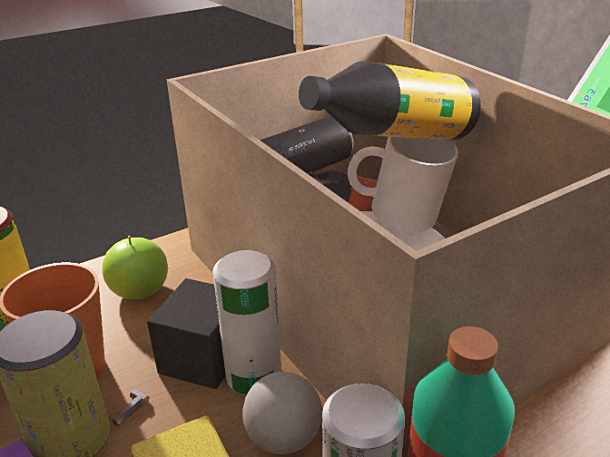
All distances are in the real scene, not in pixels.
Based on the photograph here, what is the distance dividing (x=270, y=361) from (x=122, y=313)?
0.21 metres

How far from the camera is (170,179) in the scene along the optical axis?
276.8cm

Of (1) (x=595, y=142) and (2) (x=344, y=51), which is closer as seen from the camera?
(1) (x=595, y=142)

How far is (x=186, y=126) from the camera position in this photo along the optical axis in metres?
0.68

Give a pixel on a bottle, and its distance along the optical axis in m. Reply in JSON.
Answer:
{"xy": [463, 403], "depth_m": 0.394}

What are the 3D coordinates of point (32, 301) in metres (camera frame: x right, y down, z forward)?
(-0.257, 0.069, 0.610)

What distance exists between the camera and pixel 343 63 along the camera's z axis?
79.2 centimetres

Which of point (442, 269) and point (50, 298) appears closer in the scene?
point (442, 269)

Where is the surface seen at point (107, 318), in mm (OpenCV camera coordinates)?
(-213, 97, 694)

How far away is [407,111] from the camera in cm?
60.2

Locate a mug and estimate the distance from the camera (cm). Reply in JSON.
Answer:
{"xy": [408, 180], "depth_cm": 67.7}

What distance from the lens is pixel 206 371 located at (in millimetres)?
593

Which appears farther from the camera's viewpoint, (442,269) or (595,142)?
(595,142)

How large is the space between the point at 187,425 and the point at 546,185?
0.43 m

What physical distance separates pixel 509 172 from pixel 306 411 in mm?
363

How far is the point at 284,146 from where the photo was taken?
0.68 meters

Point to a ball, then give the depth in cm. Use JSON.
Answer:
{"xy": [282, 413], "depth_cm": 50.3}

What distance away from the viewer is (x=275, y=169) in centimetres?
52.7

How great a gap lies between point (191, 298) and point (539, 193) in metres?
0.38

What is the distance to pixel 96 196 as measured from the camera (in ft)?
8.71
